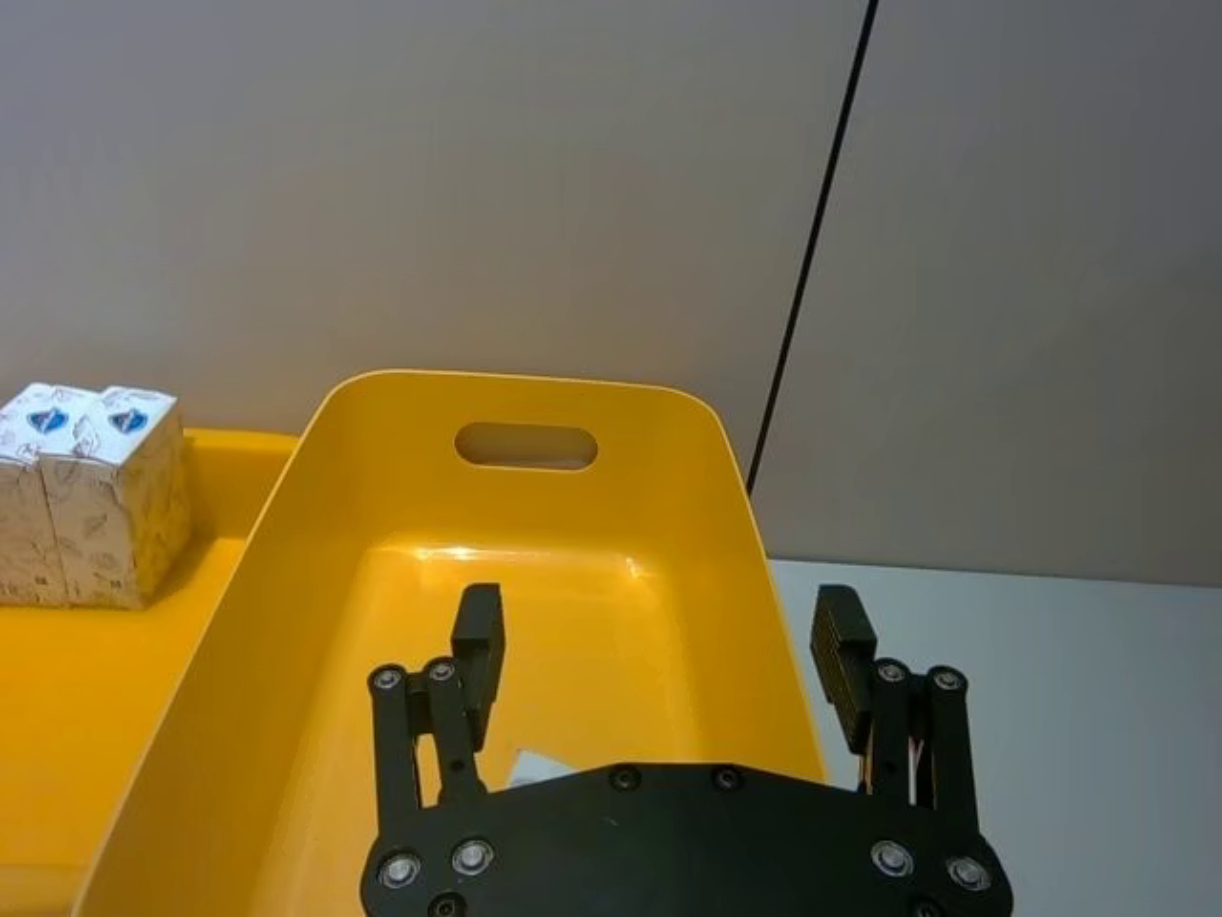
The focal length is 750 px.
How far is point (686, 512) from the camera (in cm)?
42.4
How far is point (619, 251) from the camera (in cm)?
36.9
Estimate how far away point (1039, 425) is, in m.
0.430
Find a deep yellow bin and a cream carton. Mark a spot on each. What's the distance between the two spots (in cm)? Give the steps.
Deep yellow bin: at (625, 558), depth ≈ 46.2 cm
Cream carton: at (117, 486), depth ≈ 34.2 cm
Gap across the image ≈ 24.0 cm
Depth gap = 46.2 − 34.2 = 12.0 cm
Straight-line distance = √(gap across the image² + depth gap²) = √(24.0² + 12.0²) = 26.8 cm
